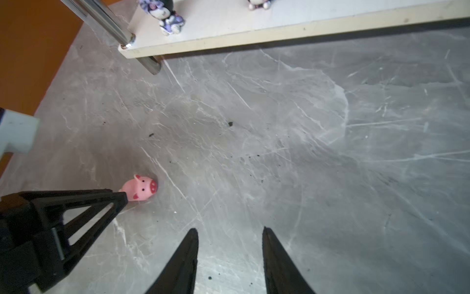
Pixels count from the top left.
**Question:** What distance is the pink pig from the robot's fingertips?
**Answer:** Estimated at 18.0 centimeters.

